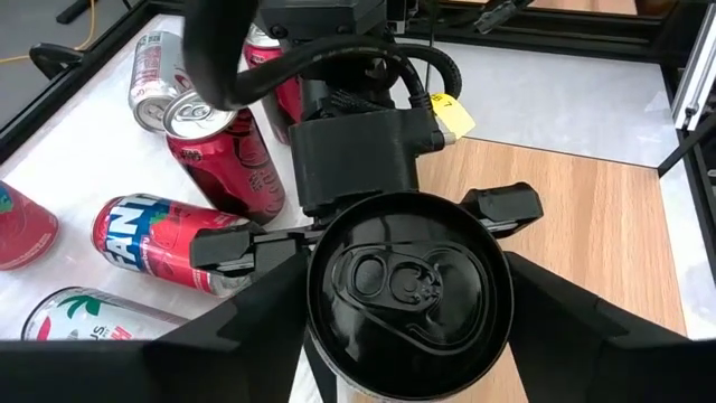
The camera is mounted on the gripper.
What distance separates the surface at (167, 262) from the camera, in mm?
270 millimetres.
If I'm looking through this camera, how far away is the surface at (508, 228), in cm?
18.7 centimetres.
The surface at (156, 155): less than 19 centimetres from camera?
No.
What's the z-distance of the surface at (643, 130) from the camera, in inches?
14.8 inches.
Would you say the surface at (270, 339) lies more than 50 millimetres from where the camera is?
Yes.
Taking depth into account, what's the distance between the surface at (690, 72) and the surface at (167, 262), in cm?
52.8 centimetres.
